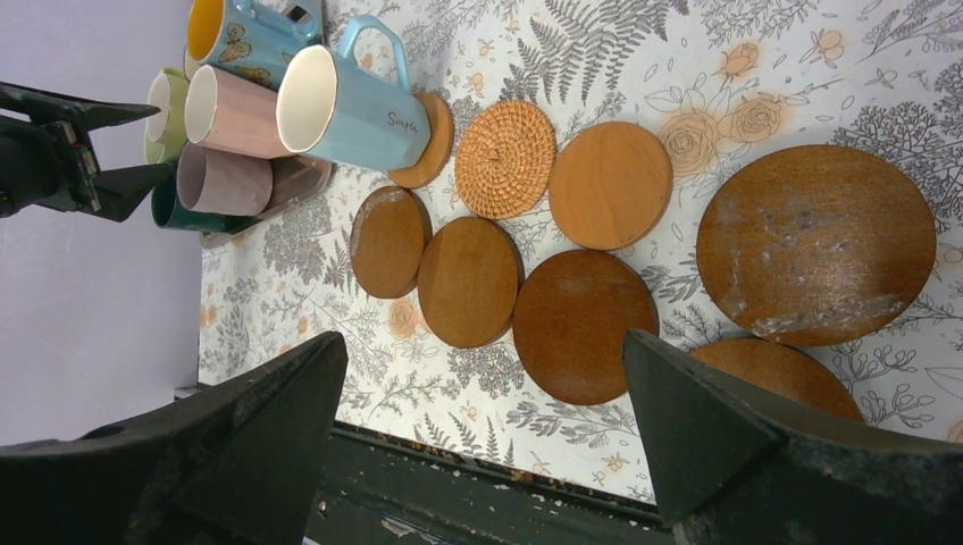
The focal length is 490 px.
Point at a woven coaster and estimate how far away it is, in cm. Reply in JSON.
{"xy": [507, 148], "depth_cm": 39.6}
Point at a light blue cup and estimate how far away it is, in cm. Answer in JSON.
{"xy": [352, 118], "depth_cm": 36.5}
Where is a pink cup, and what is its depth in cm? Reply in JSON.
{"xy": [225, 181], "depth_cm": 57.8}
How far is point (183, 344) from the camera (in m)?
0.822
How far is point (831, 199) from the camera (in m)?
0.256
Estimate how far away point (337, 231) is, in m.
0.543
